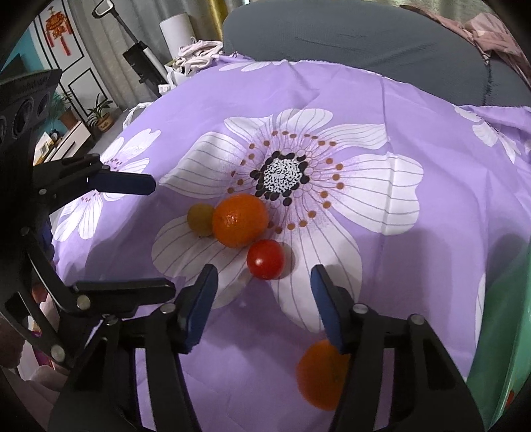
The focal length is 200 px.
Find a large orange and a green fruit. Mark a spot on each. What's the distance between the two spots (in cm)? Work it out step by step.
Large orange: at (240, 219), depth ≈ 13.6 cm
Green fruit: at (199, 215), depth ≈ 15.8 cm
Gap in the image plane ≈ 3.7 cm
Depth gap = 15.8 - 13.6 = 2.2 cm
Straight-line distance = √(gap in the image plane² + depth gap²) = √(3.7² + 2.2²) = 4.3 cm
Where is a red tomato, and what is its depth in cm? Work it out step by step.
Position in the image: (266, 260)
Opposite edges: (265, 239), (265, 279)
Apparent size = 279 - 239 = 40 px
Real size ≈ 2.7 cm
Depth = focal length × real size / apparent size = 200 × 2.7 / 40 = 13.5 cm
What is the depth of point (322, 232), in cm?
14.9
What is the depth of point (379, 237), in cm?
13.2
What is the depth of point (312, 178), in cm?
16.5
